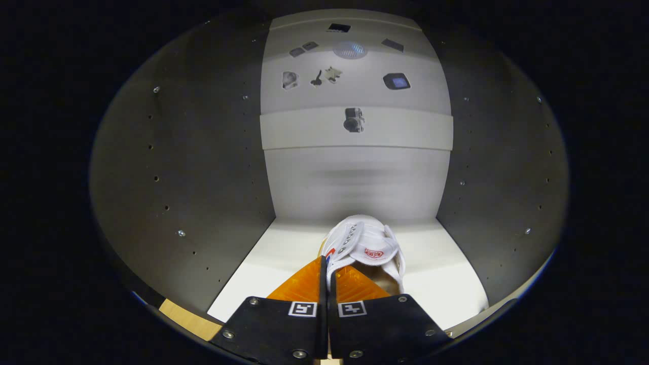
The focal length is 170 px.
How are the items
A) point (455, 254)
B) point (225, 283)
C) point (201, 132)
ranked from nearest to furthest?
point (201, 132) → point (225, 283) → point (455, 254)

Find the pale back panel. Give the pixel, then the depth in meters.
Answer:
(355,177), 0.275 meters

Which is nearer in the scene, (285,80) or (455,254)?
(455,254)

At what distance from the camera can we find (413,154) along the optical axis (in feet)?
0.808

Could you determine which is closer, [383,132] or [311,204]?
[383,132]

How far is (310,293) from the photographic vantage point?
0.085 metres

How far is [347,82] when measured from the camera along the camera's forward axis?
217 millimetres

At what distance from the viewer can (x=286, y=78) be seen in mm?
222

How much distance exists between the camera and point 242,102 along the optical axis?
0.629 feet

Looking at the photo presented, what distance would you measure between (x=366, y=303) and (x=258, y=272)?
17.6cm

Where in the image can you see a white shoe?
[367, 249]

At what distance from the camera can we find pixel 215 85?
12.8cm

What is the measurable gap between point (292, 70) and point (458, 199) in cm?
38.2

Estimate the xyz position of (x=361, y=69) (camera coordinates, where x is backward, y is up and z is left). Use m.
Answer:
(-0.204, 0.231, -0.054)

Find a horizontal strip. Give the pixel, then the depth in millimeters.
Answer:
[304,129], 253 millimeters

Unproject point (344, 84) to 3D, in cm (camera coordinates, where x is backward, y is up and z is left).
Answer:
(-21.9, 19.5, -2.6)

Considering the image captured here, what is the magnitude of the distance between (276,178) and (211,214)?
0.154 m

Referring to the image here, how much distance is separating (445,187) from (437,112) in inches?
6.30

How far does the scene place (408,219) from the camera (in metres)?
0.296

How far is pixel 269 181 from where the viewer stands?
0.298m
